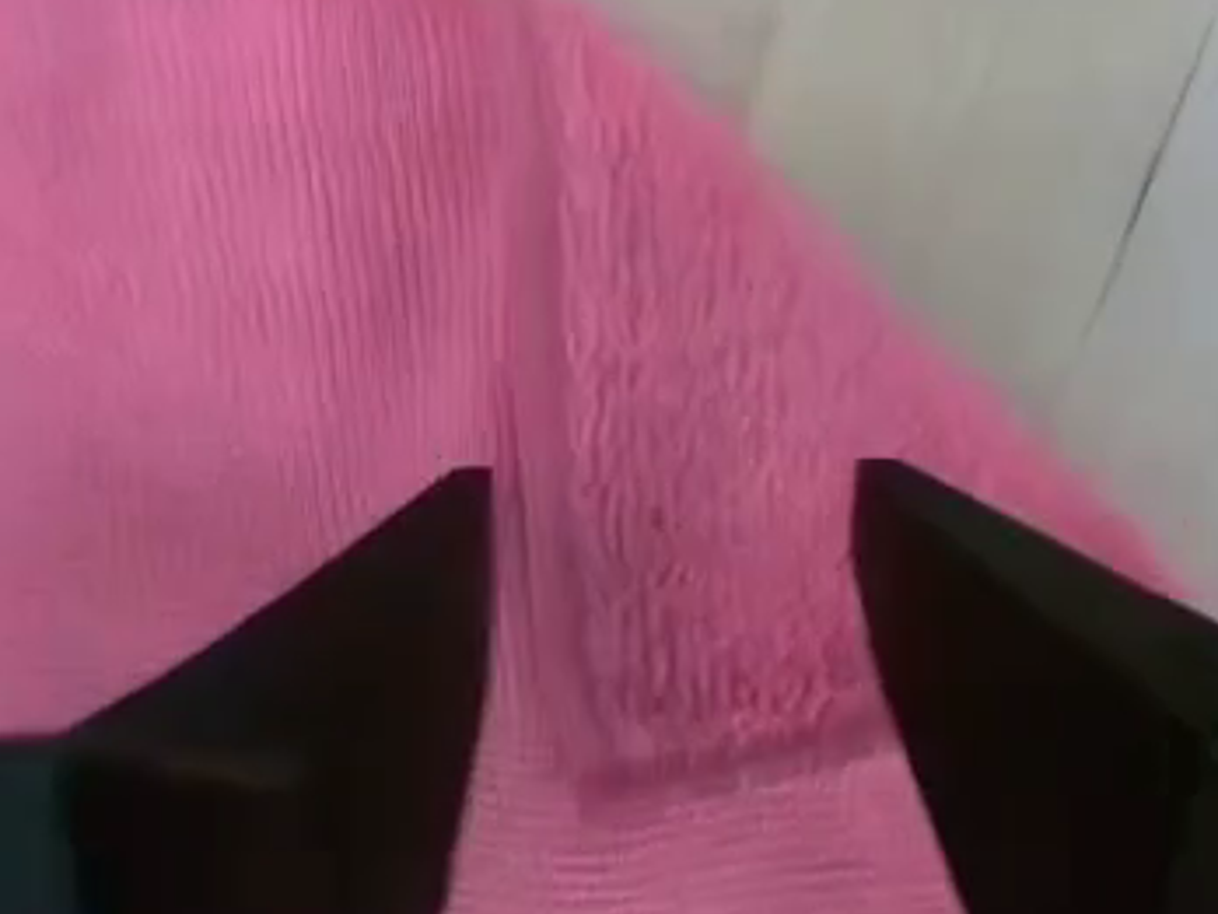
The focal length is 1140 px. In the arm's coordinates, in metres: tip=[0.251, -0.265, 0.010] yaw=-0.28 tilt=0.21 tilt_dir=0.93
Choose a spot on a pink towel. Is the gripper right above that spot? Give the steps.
Pink towel: pixel (29, 236)
Going straight down, the gripper lands at: (648, 476)
Offset right in the picture: about -0.064 m
Offset up in the picture: about 0.026 m
Picture right, in the arm's axes = (cos(yaw), sin(yaw)) = (cos(-0.28), sin(-0.28)) = (0.961, -0.276)
Picture up, in the arm's axes = (-sin(yaw), cos(yaw)) = (0.276, 0.961)
Move = offset right * picture right + offset up * picture up = -0.064 * (0.961, -0.276) + 0.026 * (0.276, 0.961) = (-0.054, 0.043) m
New position = tip + move = (0.251, -0.265) + (-0.054, 0.043) = (0.197, -0.222) m
Distance to move = sqrt((-0.054)^2 + 0.043^2) = 0.069 m
Lined up (within 0.02 m)? 0.069 >= 0.02, so no
